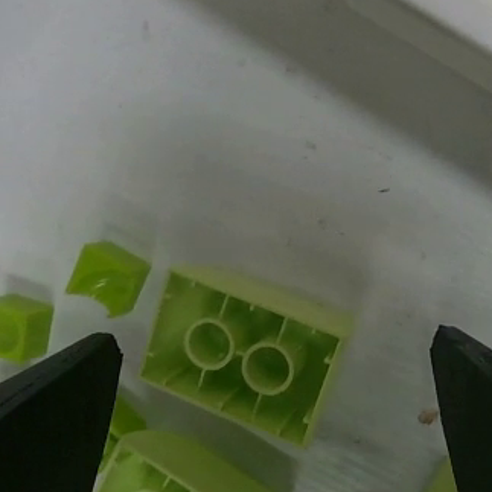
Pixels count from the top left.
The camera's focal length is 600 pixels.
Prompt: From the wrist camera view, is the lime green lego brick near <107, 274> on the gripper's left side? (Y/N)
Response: Y

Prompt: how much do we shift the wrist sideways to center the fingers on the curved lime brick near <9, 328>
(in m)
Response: left: 0.079 m

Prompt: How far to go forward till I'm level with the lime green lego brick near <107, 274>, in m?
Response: about 0.025 m

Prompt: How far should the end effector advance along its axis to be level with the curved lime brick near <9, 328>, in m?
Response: about 0.019 m

